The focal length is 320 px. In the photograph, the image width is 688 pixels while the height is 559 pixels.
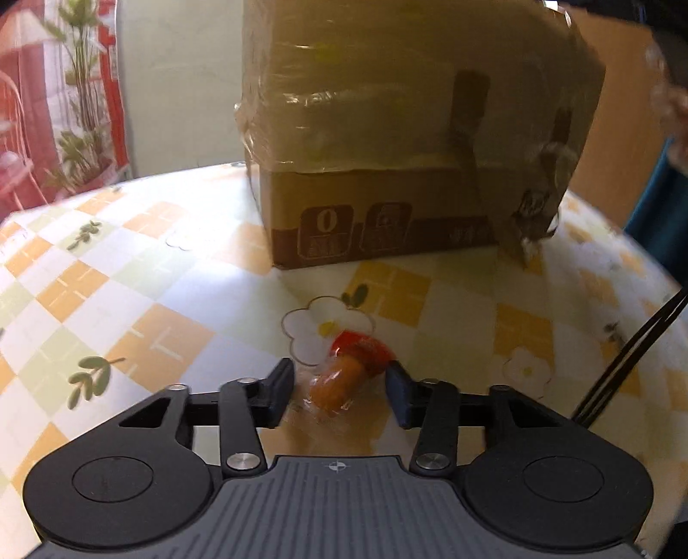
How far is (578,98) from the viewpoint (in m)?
0.156

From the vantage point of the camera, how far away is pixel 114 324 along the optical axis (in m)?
0.182

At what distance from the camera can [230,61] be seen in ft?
3.470

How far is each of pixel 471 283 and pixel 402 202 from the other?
0.099m

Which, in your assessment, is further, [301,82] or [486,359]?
[486,359]

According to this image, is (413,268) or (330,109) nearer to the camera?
(330,109)

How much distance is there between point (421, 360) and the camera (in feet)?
0.652

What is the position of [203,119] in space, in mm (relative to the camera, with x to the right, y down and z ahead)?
(-588, -744, 1189)

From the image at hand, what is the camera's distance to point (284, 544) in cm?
3.8

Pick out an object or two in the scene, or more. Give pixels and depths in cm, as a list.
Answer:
- big cardboard box [409,141]: 16.9 cm
- table [129,266]: 22.2 cm

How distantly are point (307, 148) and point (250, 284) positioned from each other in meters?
0.109

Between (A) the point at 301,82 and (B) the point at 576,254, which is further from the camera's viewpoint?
(B) the point at 576,254

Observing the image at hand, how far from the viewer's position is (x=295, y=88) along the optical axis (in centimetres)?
13.6

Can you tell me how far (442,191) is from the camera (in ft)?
0.702

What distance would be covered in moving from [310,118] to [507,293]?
0.213 meters

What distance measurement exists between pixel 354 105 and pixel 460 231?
0.507 ft

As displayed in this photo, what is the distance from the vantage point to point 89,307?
186 mm

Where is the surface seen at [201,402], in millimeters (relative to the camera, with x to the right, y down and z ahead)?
(-42, 36, 90)
